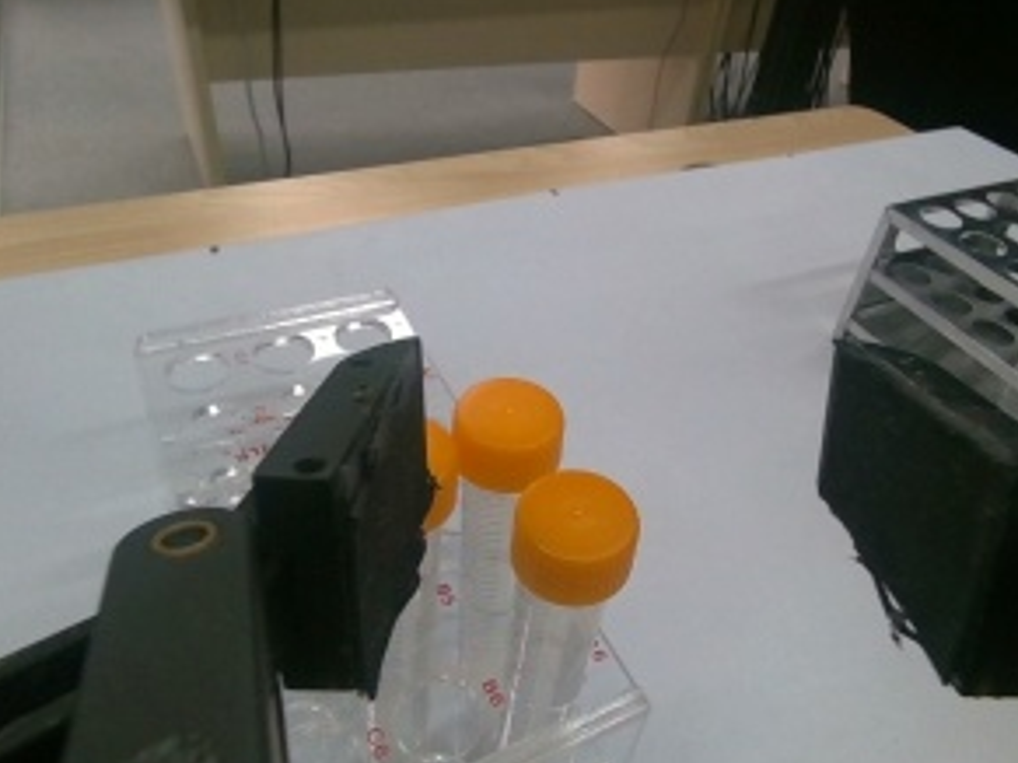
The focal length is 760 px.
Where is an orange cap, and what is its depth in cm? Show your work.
Position in the image: (578, 526)
Edge pixels: (575, 470), (575, 603)
Size in pixels = 603 - 470 = 133 px
Real size ≈ 2.2 cm
Distance from the camera = focal length × real size / size in pixels = 760 × 2.2 / 133 = 12.6 cm
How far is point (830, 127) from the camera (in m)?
0.664
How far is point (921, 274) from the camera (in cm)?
35.5
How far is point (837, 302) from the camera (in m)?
0.410
